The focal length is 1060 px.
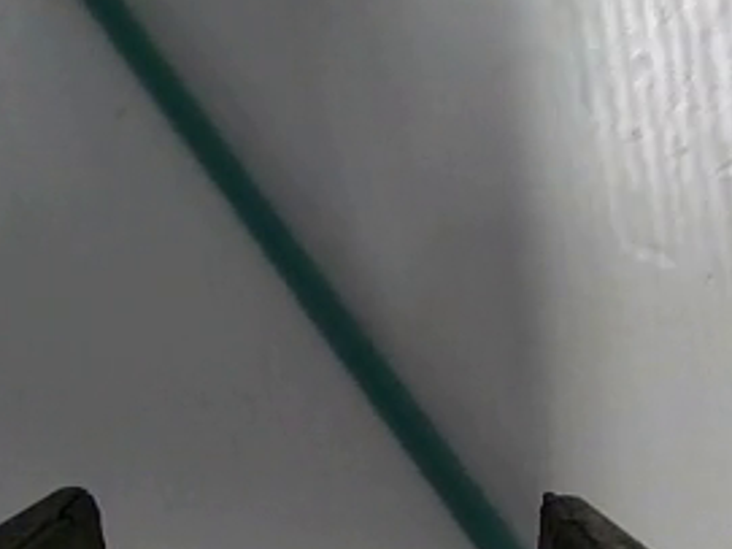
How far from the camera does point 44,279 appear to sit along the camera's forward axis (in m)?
0.175

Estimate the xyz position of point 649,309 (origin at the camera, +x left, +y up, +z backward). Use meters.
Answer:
(-0.046, -0.006, -0.172)

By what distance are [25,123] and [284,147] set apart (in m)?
0.040

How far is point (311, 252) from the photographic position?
17.1cm

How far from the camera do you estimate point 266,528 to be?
19.1 centimetres

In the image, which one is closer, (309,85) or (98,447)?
(309,85)

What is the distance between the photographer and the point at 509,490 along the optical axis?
0.611 feet

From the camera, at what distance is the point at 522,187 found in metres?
0.166

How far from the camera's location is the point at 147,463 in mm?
187

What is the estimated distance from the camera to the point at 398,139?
164mm

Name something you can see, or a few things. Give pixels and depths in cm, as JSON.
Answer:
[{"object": "teal chopstick", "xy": [239, 196], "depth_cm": 16.8}]

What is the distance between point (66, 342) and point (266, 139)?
5.0 cm

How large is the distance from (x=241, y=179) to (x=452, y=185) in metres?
0.033

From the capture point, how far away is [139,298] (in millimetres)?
175

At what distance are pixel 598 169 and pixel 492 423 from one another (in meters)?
0.047

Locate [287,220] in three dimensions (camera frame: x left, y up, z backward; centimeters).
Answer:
(1.2, 0.8, -16.9)

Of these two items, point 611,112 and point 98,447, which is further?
point 98,447
